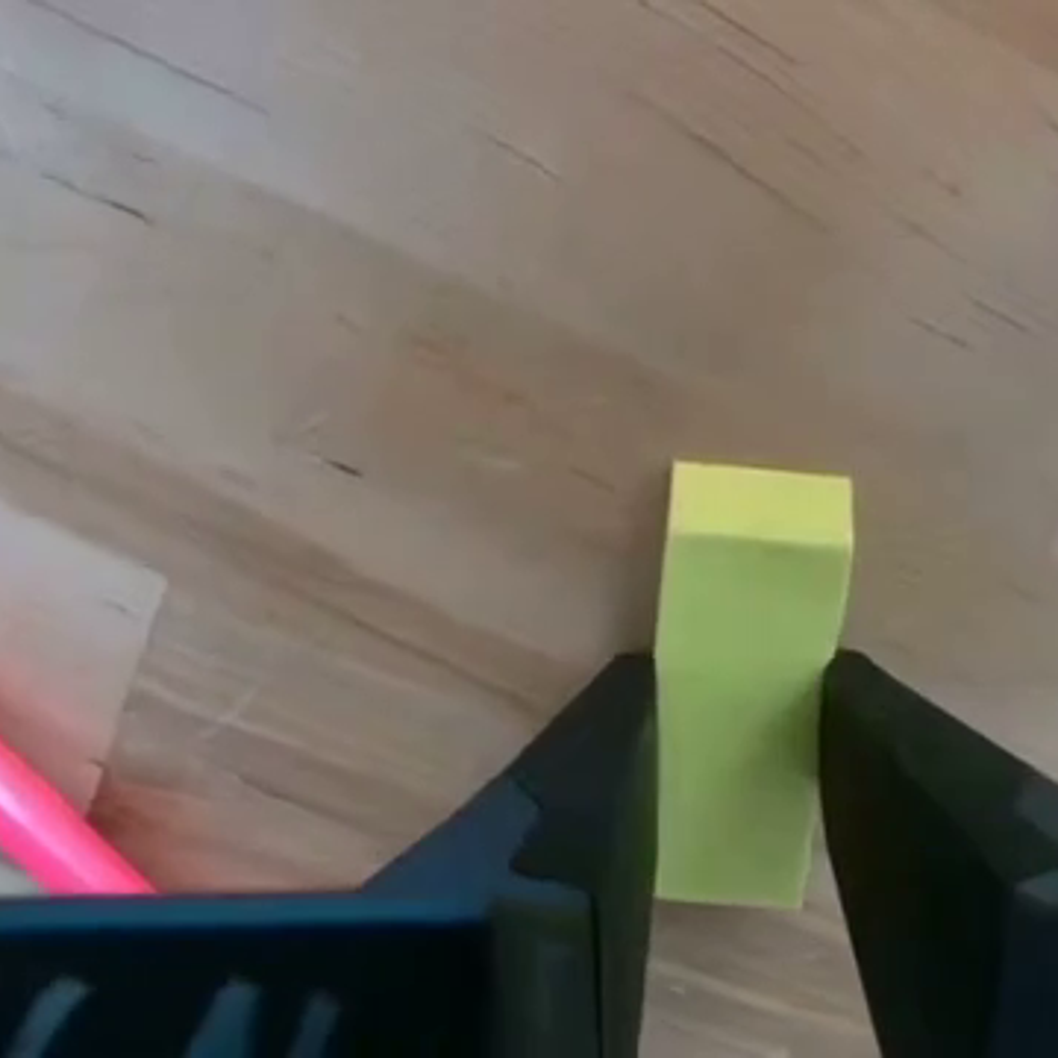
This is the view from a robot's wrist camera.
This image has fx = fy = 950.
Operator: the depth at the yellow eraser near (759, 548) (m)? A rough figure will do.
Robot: Around 0.09 metres.
